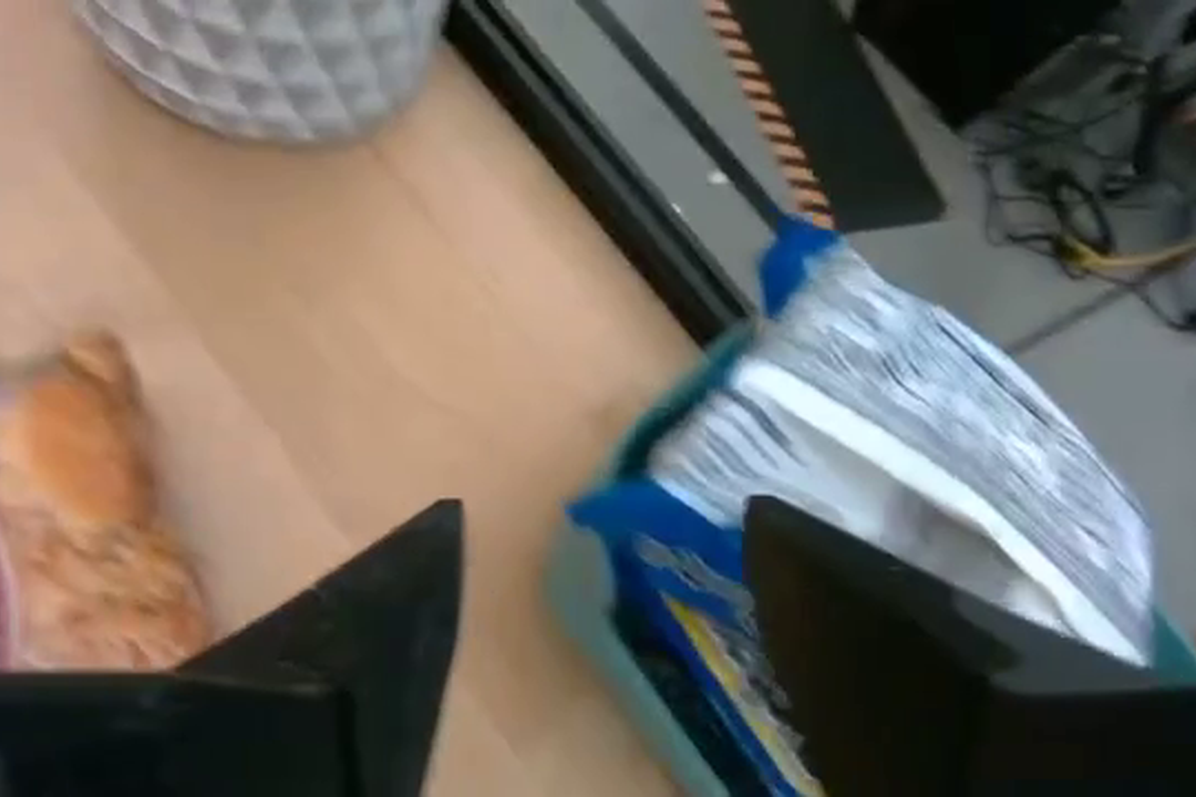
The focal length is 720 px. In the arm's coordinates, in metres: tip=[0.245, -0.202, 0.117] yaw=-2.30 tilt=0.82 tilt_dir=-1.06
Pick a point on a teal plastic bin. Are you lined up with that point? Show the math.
Teal plastic bin: pixel (581, 590)
Where the gripper would land if it went straight down: (429, 616)
Offset right in the picture: about 0.039 m
Offset up in the picture: about 0.006 m
Picture right, in the arm's axes = (cos(yaw), sin(yaw)) = (cos(-2.30), sin(-2.30)) = (-0.666, -0.746)
Picture up, in the arm's axes = (-sin(yaw), cos(yaw)) = (0.746, -0.666)
Move = offset right * picture right + offset up * picture up = 0.039 * (-0.666, -0.746) + 0.006 * (0.746, -0.666) = (-0.021, -0.033) m
Goal = tip + move = (0.245, -0.202) + (-0.021, -0.033) = (0.224, -0.235) m
Length of the move = sqrt((-0.021)^2 + (-0.033)^2) = 0.039 m
Lined up (within 0.02 m)? 0.039 >= 0.02, so no
